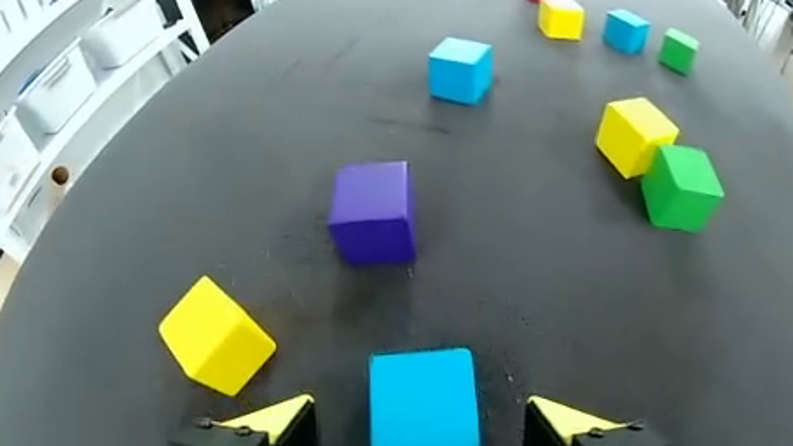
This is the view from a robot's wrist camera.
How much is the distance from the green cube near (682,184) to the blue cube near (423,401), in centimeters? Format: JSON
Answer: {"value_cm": 14.0}
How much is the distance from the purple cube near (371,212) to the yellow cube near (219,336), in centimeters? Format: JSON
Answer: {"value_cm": 7.1}
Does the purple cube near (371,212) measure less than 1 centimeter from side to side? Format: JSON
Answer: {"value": false}
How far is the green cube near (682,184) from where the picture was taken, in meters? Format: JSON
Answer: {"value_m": 0.130}
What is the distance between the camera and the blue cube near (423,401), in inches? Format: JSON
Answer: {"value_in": 4.1}
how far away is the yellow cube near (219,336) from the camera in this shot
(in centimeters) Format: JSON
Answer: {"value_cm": 11.3}
